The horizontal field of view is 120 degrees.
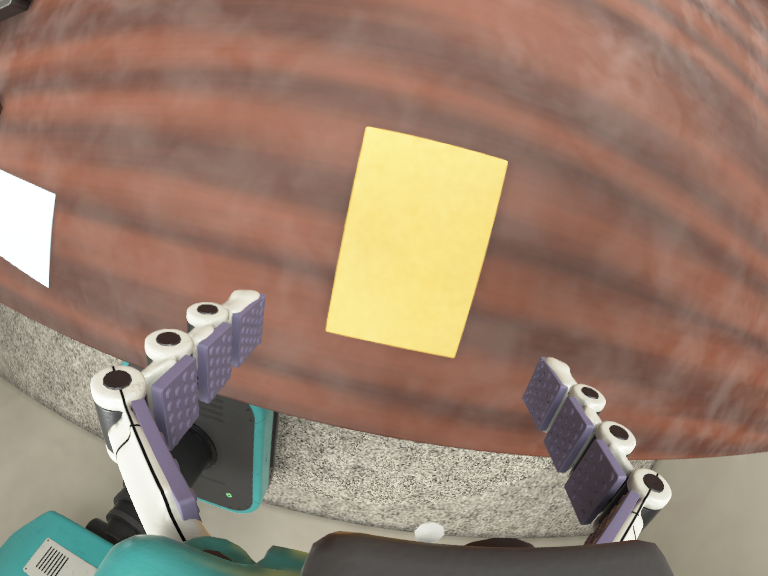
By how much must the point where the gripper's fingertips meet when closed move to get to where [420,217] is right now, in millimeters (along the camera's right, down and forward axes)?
(13, -64, 48)

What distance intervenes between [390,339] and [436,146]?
0.369 ft

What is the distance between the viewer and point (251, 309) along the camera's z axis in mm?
130

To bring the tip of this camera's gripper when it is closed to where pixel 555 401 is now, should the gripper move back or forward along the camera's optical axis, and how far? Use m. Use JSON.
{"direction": "back", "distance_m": 0.023}

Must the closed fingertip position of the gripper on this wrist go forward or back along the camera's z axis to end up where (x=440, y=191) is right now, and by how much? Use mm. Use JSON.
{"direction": "forward", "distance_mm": 44}

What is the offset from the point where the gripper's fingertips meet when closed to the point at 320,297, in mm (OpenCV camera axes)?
(-44, -20, 65)

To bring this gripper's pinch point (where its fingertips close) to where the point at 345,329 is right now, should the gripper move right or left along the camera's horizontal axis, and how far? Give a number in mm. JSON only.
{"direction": "left", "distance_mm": 30}

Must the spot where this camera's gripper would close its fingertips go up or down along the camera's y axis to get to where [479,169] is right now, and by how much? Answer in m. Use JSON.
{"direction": "up", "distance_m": 0.090}

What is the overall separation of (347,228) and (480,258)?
7.6cm

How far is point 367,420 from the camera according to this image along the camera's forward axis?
0.235 metres

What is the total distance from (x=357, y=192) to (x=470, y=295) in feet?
0.281

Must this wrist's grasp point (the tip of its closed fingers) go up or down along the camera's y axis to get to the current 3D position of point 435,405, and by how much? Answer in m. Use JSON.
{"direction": "down", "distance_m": 0.051}

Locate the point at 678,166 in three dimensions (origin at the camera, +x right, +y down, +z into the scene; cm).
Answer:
(19.7, -8.1, 18.1)

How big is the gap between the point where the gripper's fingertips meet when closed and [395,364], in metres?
0.078

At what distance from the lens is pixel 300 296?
21.3 centimetres

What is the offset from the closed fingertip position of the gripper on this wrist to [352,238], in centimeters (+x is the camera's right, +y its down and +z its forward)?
(-2.4, -5.3, 5.2)

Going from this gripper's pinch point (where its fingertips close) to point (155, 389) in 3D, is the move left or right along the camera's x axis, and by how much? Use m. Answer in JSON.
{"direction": "left", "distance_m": 0.062}

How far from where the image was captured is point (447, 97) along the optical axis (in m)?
0.180

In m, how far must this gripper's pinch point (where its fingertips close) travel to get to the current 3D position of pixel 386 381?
0.086

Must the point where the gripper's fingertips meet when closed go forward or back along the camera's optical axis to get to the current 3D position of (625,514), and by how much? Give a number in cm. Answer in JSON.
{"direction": "back", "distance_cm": 8.4}
